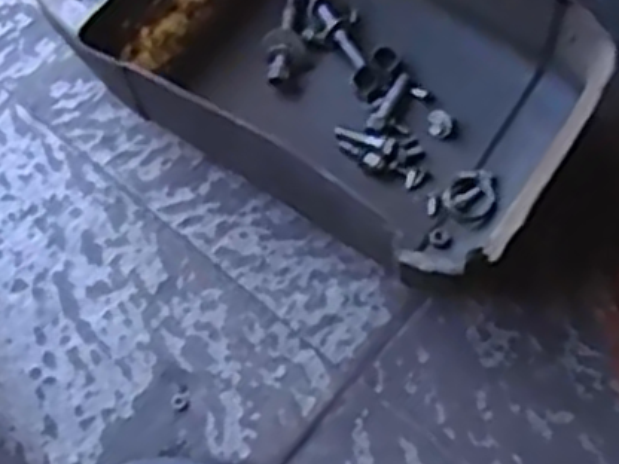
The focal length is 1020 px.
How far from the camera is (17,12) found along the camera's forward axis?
70.0cm

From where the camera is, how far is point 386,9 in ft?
2.180

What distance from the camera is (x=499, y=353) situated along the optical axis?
61.3 centimetres

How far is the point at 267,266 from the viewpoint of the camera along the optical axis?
0.638 meters

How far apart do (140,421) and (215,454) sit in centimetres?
4.9

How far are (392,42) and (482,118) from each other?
3.03 inches

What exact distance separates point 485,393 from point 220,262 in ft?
0.594

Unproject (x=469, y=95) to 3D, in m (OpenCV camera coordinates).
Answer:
(0.104, -0.088, 0.653)

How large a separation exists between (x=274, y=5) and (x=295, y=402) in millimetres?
259

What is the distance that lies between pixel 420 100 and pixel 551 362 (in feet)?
0.610

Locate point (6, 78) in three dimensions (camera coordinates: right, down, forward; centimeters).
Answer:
(-20.1, -10.3, 69.2)

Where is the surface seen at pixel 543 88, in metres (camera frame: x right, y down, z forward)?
(0.151, -0.092, 0.645)

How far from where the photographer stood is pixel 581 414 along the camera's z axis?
597mm

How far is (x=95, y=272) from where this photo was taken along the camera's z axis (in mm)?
645

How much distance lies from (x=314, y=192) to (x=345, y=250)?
55mm

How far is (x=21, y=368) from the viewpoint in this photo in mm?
630

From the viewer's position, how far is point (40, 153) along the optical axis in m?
0.673

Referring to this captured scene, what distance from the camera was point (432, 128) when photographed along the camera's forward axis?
0.646 metres
